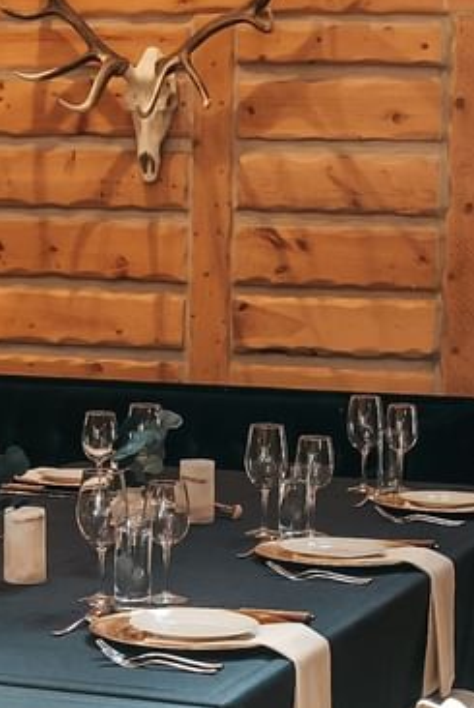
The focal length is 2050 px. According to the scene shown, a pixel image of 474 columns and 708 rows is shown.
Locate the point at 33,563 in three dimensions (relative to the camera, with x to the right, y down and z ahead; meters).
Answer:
(-0.38, 0.39, 3.80)

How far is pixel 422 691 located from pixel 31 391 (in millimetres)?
3705

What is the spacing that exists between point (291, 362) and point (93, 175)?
3.50 feet

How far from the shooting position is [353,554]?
13.6 ft

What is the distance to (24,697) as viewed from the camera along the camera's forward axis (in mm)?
2908

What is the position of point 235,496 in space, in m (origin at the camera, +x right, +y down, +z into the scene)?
(0.00, 0.36, 5.18)

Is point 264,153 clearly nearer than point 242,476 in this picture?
No

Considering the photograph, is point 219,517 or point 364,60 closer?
point 219,517

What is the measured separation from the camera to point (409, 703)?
3986 mm

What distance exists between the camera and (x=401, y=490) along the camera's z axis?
5.19 m

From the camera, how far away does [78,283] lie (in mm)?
8037

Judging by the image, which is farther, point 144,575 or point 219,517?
point 219,517

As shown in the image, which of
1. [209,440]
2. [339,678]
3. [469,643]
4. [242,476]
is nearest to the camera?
[339,678]

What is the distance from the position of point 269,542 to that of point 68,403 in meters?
3.31

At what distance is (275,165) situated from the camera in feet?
25.3

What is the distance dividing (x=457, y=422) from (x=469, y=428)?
0.06 metres

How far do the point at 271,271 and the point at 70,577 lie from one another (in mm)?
3951

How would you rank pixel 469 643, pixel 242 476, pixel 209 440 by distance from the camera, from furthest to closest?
pixel 209 440, pixel 242 476, pixel 469 643

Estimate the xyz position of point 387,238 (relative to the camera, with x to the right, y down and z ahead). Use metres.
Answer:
(0.56, -0.42, 7.62)

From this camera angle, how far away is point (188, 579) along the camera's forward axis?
395cm

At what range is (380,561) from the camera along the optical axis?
4.07 m

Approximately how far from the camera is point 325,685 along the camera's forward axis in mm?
3334

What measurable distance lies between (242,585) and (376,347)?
151 inches
